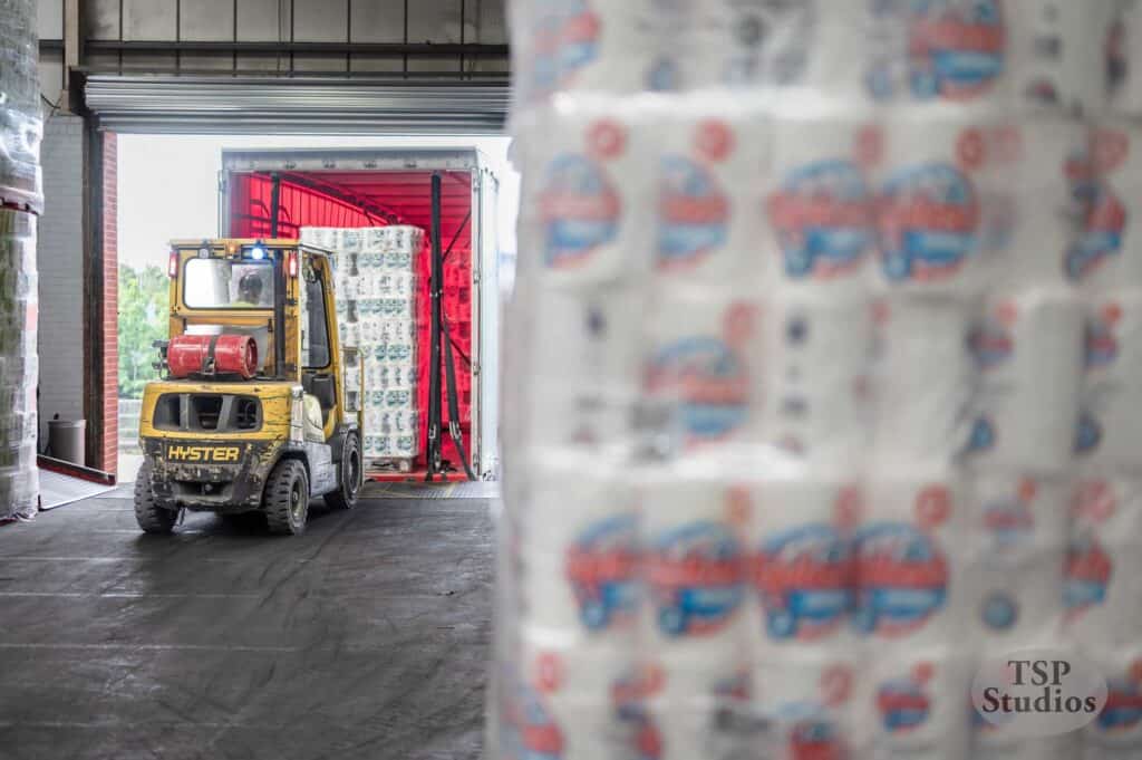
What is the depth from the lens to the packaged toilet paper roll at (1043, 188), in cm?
214.8
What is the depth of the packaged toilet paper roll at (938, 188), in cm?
210.2
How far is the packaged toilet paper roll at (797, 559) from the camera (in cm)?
211.7
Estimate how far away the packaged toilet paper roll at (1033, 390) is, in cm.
215.6
